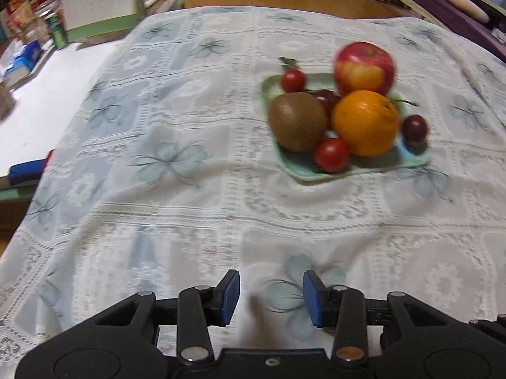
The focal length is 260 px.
if the fingers only open to 70 mm, is the red cherry tomato at (x=330, y=154) too wide for them? Return a boolean. false
To move the tray at (x=299, y=165) onto the spot where the red cherry tomato at (x=330, y=154) is, which way and how far in camera left/right, up/down and forward/back? Report lengths in millimeters. Positive means right and down and forward. [28, -9, -14]
